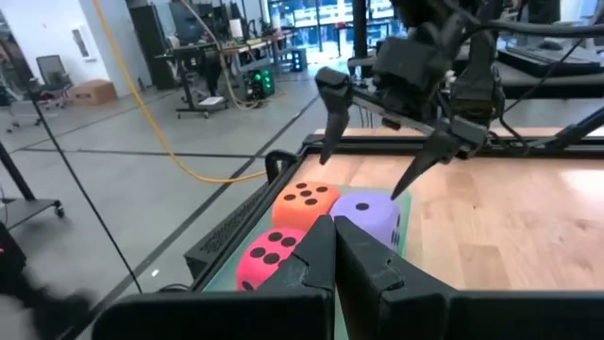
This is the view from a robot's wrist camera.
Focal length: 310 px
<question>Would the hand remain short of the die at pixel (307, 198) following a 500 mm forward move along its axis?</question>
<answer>no</answer>
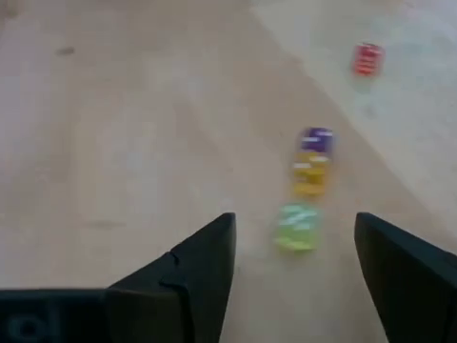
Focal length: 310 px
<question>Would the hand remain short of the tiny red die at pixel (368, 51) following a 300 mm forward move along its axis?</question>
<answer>no</answer>
